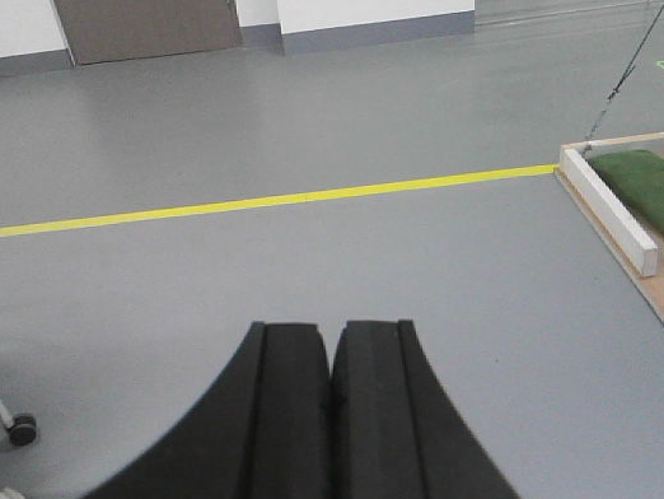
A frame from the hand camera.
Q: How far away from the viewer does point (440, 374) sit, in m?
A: 1.275 metres.
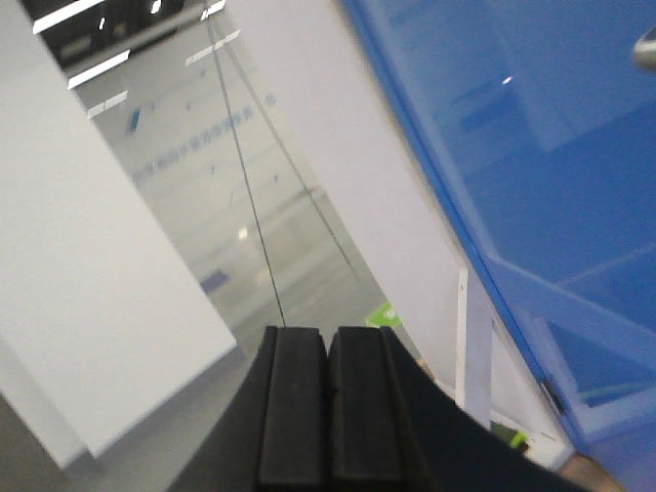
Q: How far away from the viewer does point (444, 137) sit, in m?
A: 1.038 metres.
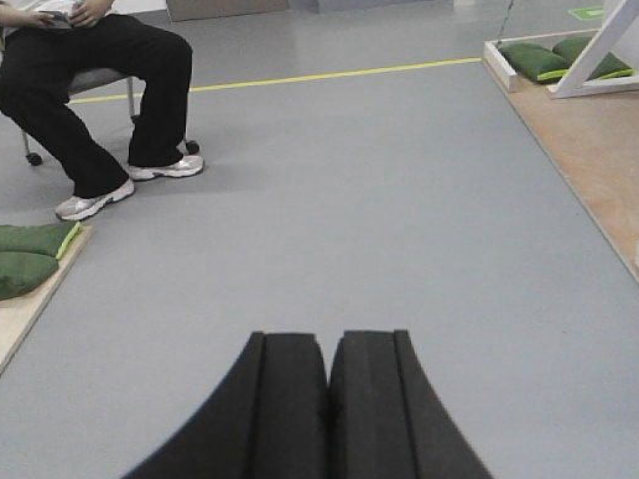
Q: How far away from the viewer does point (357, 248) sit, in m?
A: 1.722 metres.
